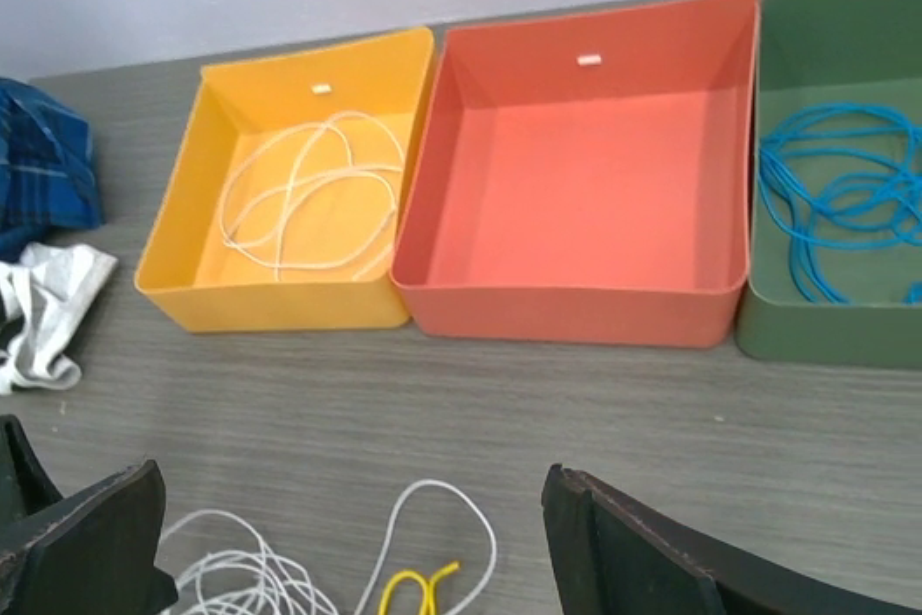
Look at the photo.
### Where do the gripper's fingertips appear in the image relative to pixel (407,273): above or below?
below

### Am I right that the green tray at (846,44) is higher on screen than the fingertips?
yes

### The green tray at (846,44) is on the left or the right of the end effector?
right

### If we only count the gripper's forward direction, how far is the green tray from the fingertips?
32.8 cm

